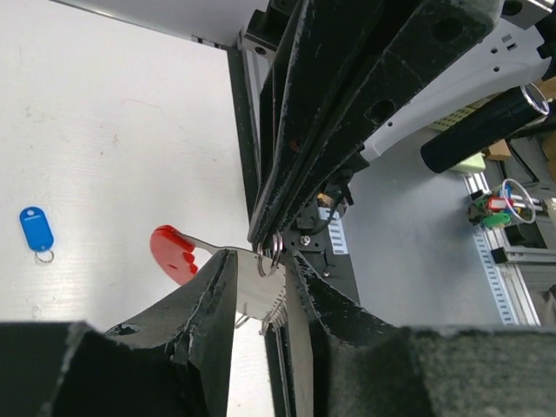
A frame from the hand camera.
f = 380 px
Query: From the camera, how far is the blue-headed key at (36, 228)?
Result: Looks like 0.36 m.
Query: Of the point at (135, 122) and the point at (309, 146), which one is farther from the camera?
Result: The farther one is the point at (135, 122).
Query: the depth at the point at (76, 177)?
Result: It's about 0.41 m away.
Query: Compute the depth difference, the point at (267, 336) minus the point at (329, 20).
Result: That's about 0.33 m.
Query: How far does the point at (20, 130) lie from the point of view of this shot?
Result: The depth is 0.40 m.
